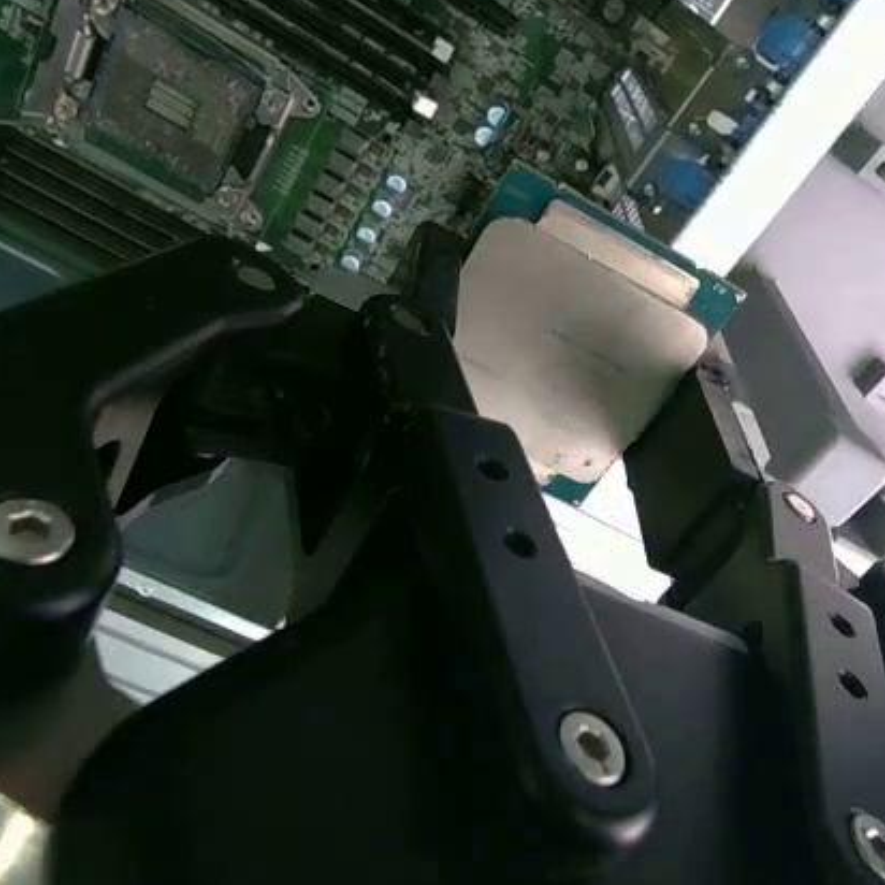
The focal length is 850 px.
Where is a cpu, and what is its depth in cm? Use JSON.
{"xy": [574, 346], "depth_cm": 14.2}
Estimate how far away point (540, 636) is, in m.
0.07
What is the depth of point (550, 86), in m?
0.34
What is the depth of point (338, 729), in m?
0.06
